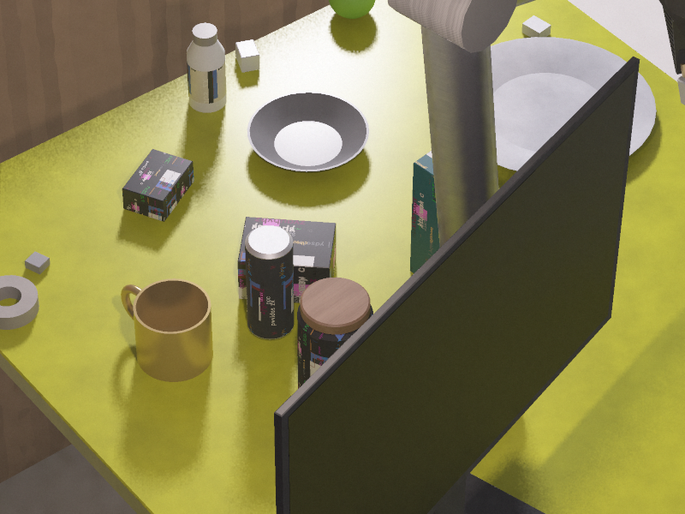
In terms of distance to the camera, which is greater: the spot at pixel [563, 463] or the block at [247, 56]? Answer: The block at [247, 56].
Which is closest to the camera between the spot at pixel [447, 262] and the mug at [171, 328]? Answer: The spot at pixel [447, 262].
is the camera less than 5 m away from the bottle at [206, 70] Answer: Yes.
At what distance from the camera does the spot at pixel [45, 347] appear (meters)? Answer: 2.84 m.
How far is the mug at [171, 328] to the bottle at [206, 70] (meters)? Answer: 0.38 m.
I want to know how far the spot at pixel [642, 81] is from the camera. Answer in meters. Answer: 3.16 m.
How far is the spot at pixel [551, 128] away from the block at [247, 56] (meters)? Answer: 0.39 m.
